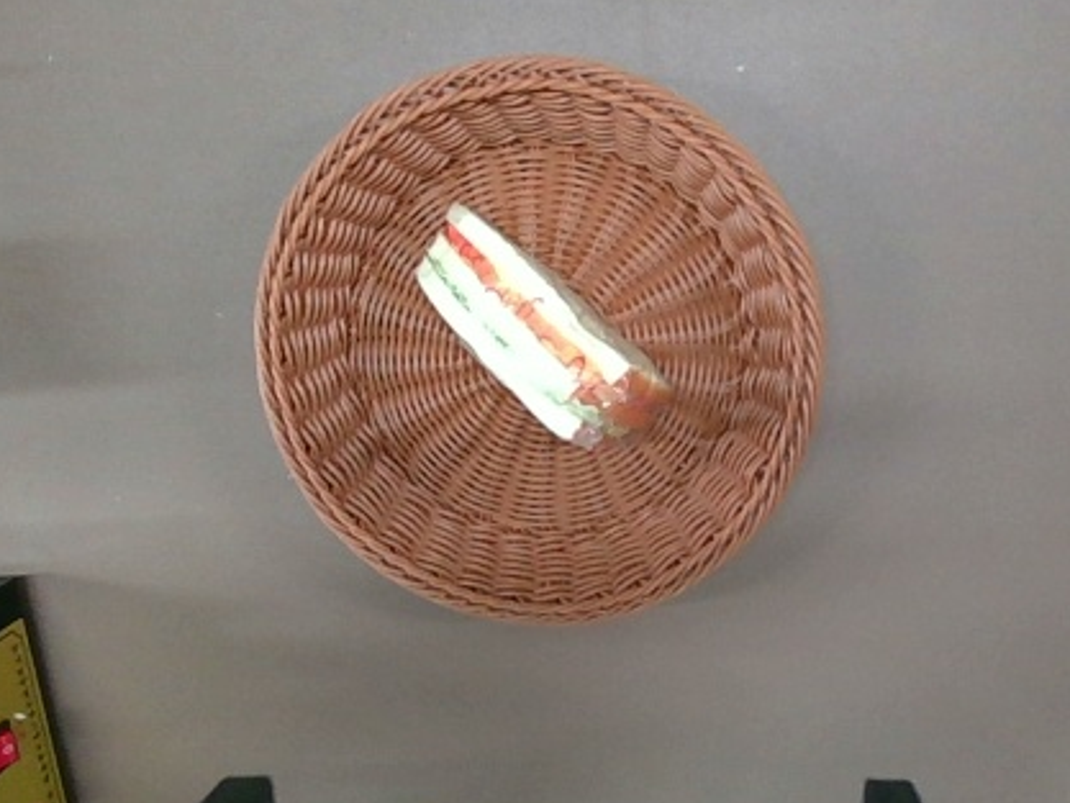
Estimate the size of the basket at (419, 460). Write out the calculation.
True size: about 29.2 cm
Edge pixels: (540, 57), (540, 622)
Size in the image = 622 - 57 = 565 px
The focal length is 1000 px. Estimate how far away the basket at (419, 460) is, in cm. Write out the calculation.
Distance from the camera = focal length * true size / size in the image = 1000 * 29.2 / 565 = 51.7 cm
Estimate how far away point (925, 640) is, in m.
0.617
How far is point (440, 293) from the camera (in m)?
0.512
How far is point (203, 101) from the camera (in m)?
0.531
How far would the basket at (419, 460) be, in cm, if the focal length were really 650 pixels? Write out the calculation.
Distance from the camera = focal length * true size / size in the image = 650 * 29.2 / 565 = 33.6 cm
